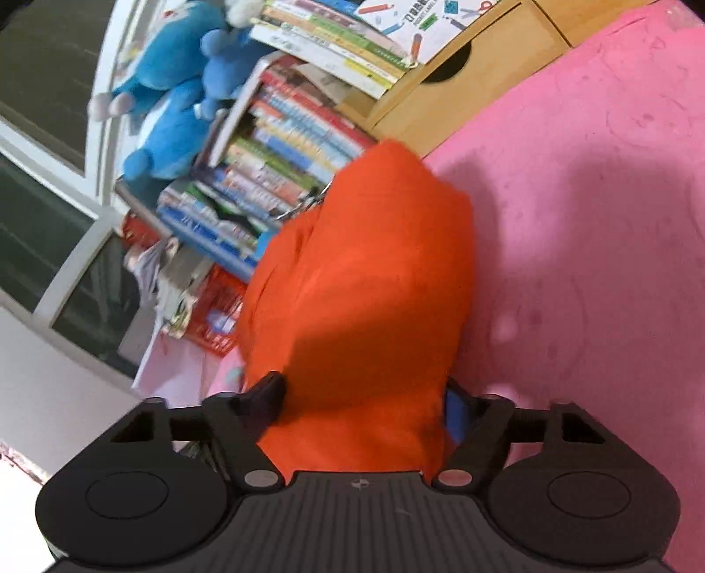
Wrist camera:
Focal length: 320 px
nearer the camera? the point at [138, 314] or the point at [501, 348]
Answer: The point at [501, 348].
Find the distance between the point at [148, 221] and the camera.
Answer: About 50.8 centimeters.
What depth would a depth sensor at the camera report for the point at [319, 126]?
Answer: About 39.2 centimeters.
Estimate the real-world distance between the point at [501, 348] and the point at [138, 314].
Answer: About 91.6 centimeters.
